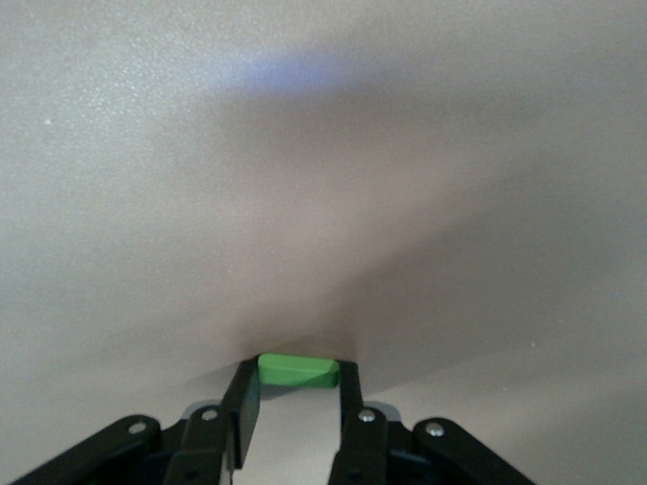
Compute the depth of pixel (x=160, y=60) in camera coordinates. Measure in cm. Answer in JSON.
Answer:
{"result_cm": 11.8}
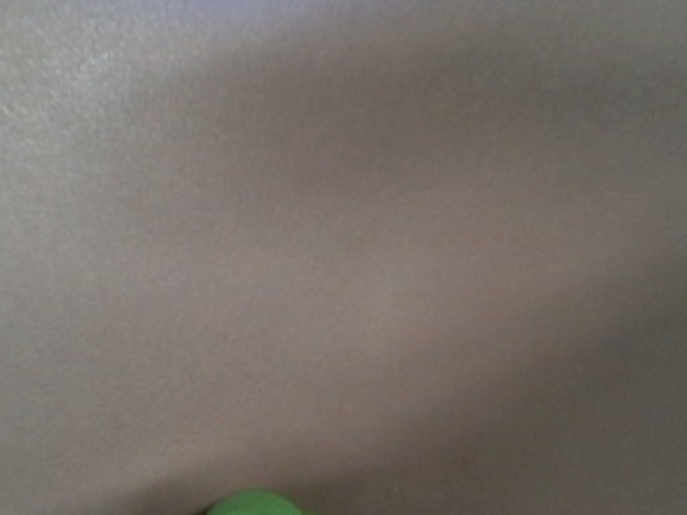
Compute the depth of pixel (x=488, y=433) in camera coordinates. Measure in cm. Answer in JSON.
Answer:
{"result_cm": 14.4}
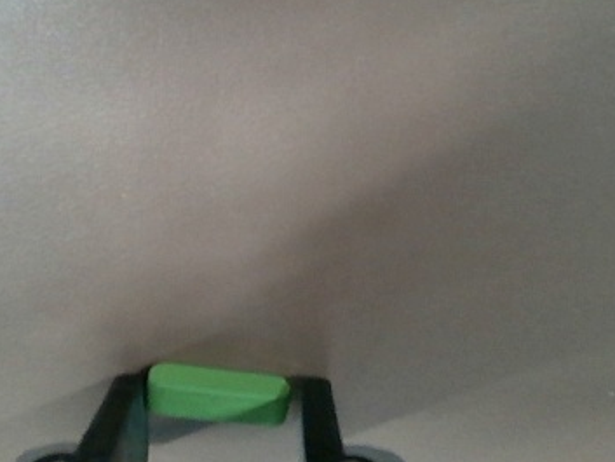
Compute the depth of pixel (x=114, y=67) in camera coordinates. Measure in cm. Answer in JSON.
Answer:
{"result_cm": 12.6}
